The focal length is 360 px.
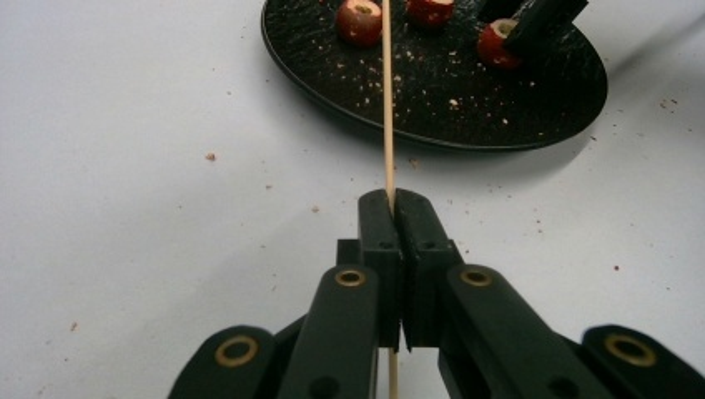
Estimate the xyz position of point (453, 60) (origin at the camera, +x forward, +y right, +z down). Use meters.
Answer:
(0.226, 0.063, -0.088)

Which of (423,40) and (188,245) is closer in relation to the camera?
(188,245)

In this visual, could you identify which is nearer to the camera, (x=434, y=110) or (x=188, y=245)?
(x=188, y=245)

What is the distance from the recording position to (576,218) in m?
0.172

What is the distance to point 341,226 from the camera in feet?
0.506

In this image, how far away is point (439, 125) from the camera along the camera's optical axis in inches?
6.91

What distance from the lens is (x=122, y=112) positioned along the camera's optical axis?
0.587 ft

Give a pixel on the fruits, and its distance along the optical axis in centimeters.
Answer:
(358, 20), 21.1 centimeters

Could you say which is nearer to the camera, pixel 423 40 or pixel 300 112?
pixel 300 112

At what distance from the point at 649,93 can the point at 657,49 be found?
0.248 feet

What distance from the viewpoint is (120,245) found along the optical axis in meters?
0.138

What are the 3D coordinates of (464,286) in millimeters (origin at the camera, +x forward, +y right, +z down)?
(68, 21, 16)

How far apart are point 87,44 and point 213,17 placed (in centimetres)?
7.6

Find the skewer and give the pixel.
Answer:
(386, 100)

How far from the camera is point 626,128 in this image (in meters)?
0.219

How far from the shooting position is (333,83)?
0.604 feet

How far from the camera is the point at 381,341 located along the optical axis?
0.079 m

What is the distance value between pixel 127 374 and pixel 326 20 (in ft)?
0.694
